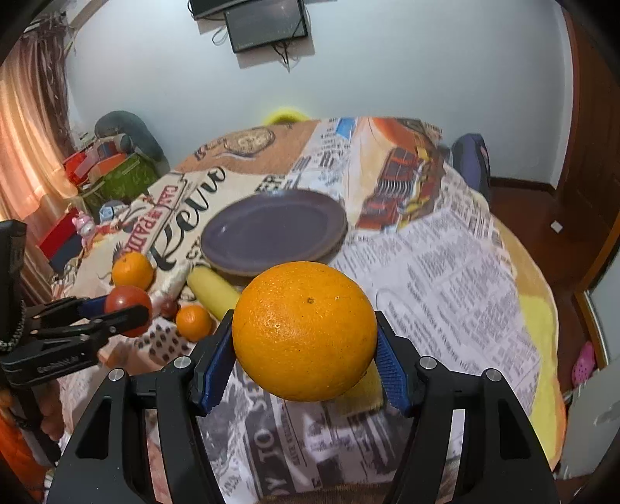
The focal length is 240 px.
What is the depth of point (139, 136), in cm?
113.8
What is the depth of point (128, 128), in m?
1.064
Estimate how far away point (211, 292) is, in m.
0.225
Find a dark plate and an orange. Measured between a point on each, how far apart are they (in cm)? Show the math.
Dark plate: pixel (266, 230), depth: about 32.4 cm
Orange: pixel (304, 324), depth: about 8.3 cm
Offset across the image: about 7.9 cm
Depth offset = 32.4 - 8.3 = 24.1 cm
Distance = sqrt(offset across the image^2 + depth offset^2) = sqrt(7.9^2 + 24.1^2) = 25.4 cm
